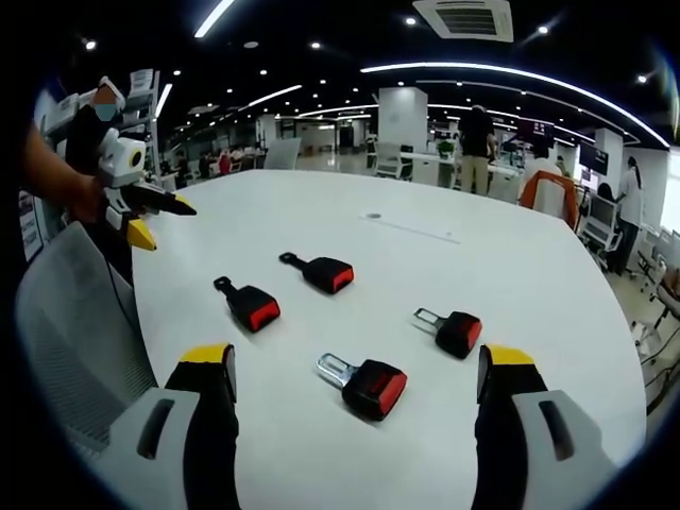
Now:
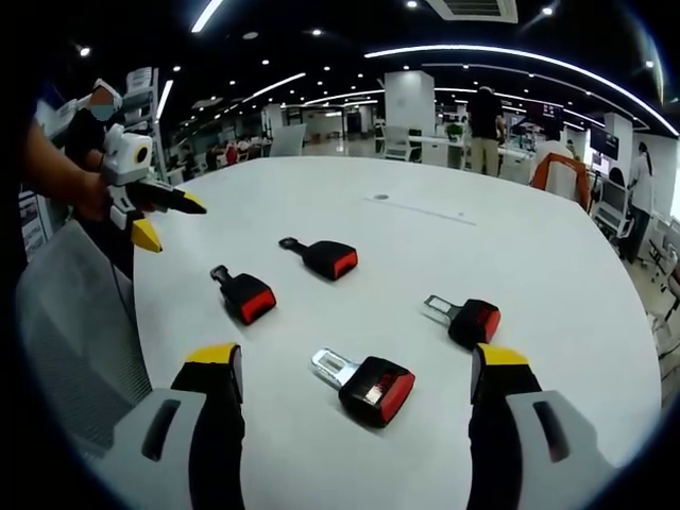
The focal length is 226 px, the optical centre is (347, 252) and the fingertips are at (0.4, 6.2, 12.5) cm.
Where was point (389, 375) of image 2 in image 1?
[385, 375]
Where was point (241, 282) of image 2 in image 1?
[247, 293]
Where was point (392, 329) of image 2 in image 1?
[386, 337]
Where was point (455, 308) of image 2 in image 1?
[441, 319]
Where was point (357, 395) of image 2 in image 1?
[359, 392]
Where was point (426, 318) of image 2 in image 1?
[415, 328]
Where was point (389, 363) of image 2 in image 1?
[385, 365]
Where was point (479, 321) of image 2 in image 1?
[462, 331]
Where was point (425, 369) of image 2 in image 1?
[415, 371]
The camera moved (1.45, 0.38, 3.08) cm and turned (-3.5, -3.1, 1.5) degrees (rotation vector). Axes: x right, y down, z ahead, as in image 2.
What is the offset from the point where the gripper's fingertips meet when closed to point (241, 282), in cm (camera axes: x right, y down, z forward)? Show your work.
Same point in image 1: (247, 293)
Lens distortion: small
With the camera's turn undone = (247, 293) rotated by (3.5, 3.1, -1.5) degrees = (263, 281)
Disparity in x = 263 - 241 = 22 px
Pixels from centre = 263 - 347 = -84 px
Depth = (focal length × move right - pixels from centre × move ahead) / disparity = (226 × 1.45 - (-84) × 3.08) / 22 = (327.7 - (-258.72)) / 22 = 586.42 / 22 = 26.7 cm
Right of the camera ≈ -13.6 cm
Down from the camera ≈ 3.9 cm
From the fingertips = (right, down, depth) - fingertips = (-13.6, 3.9, 26.7) - (0.4, 6.2, 12.5) = (-14.0, -2.3, 14.2) cm
Between the fingers? no
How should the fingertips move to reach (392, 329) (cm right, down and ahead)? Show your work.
Same point in image 1: (386, 337)
Lens distortion: small
With the camera's turn undone = (386, 337) rotated by (3.5, 3.1, -1.5) degrees = (400, 321)
Disparity in x = 400 - 392 = 8 px, too small to triangulate
Estimated depth ≈ 22.6 cm
Right of the camera ≈ 4.8 cm
Down from the camera ≈ 8.2 cm
From the fingertips = (right, down, depth) - fingertips = (4.8, 8.2, 22.6) - (0.4, 6.2, 12.5) = (4.4, 2.0, 10.1) cm
Between the fingers? no
